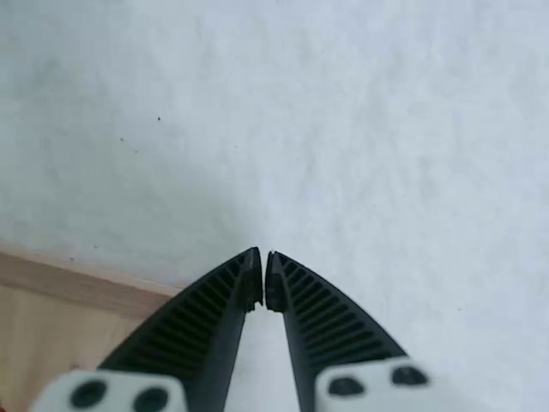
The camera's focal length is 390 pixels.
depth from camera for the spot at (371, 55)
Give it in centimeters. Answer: 13.6 centimeters
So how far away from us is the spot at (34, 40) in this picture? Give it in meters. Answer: 0.129 meters
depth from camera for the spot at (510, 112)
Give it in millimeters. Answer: 142 millimeters
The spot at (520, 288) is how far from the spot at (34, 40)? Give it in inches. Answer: 7.7 inches
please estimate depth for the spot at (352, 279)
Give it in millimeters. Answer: 146 millimeters
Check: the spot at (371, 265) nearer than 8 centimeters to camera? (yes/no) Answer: no
